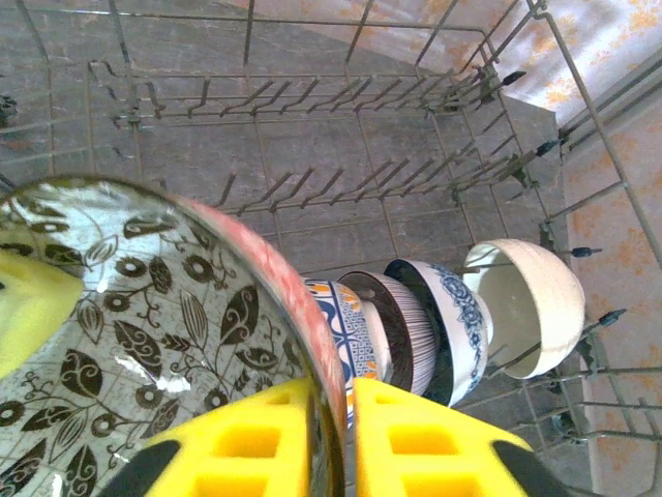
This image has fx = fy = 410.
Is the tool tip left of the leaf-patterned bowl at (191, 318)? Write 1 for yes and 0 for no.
0

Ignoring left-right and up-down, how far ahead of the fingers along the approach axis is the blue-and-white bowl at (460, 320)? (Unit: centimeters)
14.8 centimeters

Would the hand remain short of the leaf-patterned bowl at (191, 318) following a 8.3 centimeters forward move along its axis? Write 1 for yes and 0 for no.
0

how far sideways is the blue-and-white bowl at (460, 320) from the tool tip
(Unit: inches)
Right 3.2 inches

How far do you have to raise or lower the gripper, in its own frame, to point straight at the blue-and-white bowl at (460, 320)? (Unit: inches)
Down 3.4 inches

